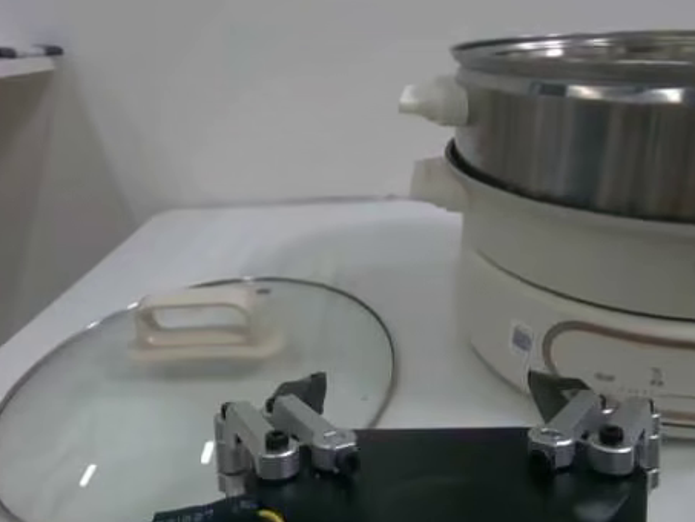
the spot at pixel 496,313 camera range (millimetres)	334
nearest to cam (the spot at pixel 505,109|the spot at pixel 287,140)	spot at pixel 505,109
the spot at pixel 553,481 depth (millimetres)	138
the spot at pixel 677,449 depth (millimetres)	286
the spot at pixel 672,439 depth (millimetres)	294
